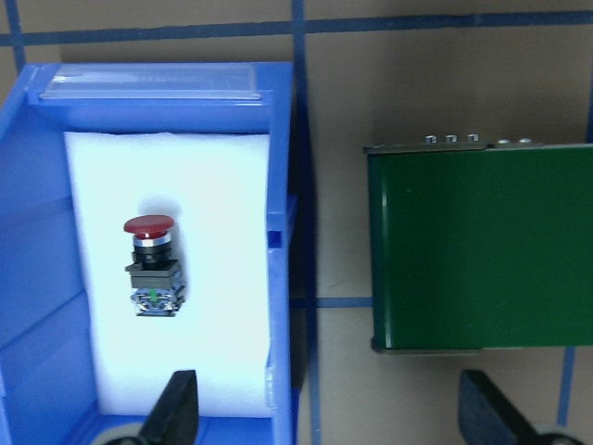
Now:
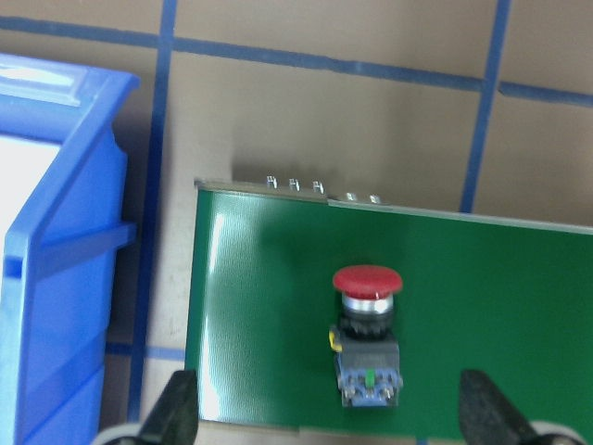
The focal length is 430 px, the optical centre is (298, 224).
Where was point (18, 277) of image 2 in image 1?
[279, 246]
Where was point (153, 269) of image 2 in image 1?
[311, 233]
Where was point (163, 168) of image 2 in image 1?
[310, 142]
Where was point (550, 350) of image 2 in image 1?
out of view
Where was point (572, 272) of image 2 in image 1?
out of view
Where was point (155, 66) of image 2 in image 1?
[292, 50]
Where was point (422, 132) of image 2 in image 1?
[543, 70]
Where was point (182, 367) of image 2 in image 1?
[345, 313]
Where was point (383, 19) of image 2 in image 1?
out of view
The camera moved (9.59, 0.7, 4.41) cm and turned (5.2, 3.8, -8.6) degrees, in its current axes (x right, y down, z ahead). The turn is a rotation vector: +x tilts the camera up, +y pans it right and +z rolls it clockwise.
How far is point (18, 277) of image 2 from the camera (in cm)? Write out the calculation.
Match in image 1: (279, 246)
Lens distortion: small
Corrected for the turn = (279, 246) rotated by (-5.2, -3.8, 8.6) degrees = (244, 280)
Disparity in x = 244 - 18 = 226 px
Pixels from centre = 244 - 298 = -54 px
Depth = (focal length · move right - pixels from centre · move ahead) / disparity = (430 · 9.59 - (-54) · 4.41) / 226 = (4123.7 - (-238.14)) / 226 = 4361.84 / 226 = 19.3 cm
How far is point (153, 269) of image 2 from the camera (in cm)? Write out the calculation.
Match in image 1: (311, 233)
Lens distortion: small
Corrected for the turn = (311, 233) rotated by (-5.2, -3.8, 8.6) degrees = (278, 272)
Disparity in x = 278 - 153 = 125 px
Pixels from centre = 278 - 298 = -20 px
Depth = (focal length · move right - pixels from centre · move ahead) / disparity = (430 · 9.59 - (-20) · 4.41) / 125 = (4123.7 - (-88.2)) / 125 = 4211.9 / 125 = 33.7 cm
